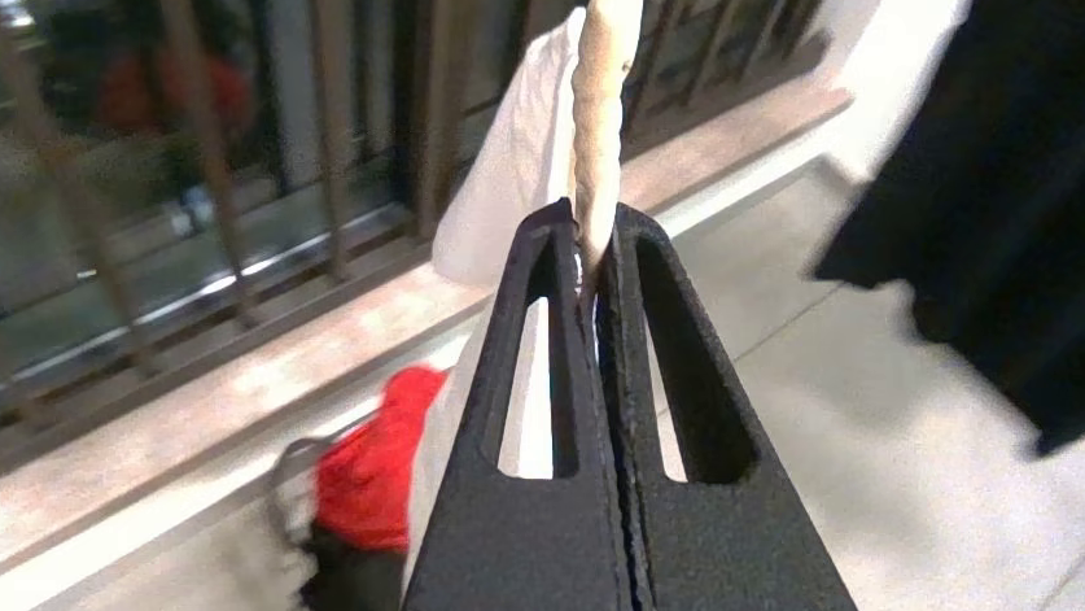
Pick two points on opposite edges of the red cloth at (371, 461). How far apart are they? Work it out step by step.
Physical span ~ 19.1 cm
Endpoints: (353, 545), (390, 380)
Apparent span = sqrt((390 - 353)**2 + (545 - 380)**2) = 169 px
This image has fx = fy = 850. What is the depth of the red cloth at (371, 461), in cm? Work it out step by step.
Depth = focal length * physical span / apparent span = 850 * 19.1 / 169 = 96.1 cm
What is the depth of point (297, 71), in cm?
87.6
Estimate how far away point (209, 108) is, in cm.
81.8
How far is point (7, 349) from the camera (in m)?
0.913
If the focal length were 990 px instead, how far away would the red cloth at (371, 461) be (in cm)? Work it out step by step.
Depth = focal length * physical span / apparent span = 990 * 19.1 / 169 = 111.9 cm
